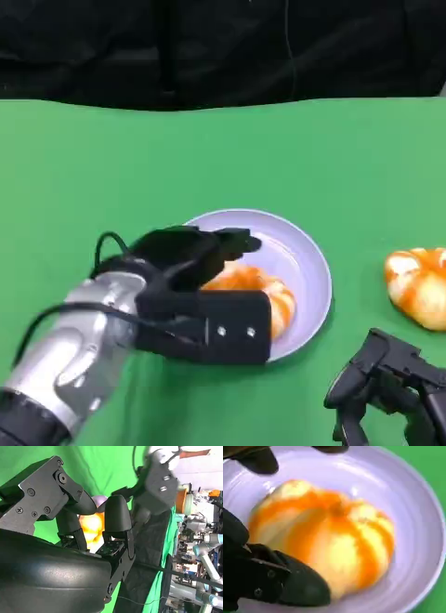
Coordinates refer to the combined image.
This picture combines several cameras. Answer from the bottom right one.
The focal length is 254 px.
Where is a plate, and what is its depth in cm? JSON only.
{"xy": [412, 507], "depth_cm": 22.3}
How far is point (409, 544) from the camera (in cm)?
20.0
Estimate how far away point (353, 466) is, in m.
0.26
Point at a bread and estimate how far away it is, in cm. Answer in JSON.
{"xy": [329, 533], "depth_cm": 16.3}
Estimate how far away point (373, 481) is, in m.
0.25
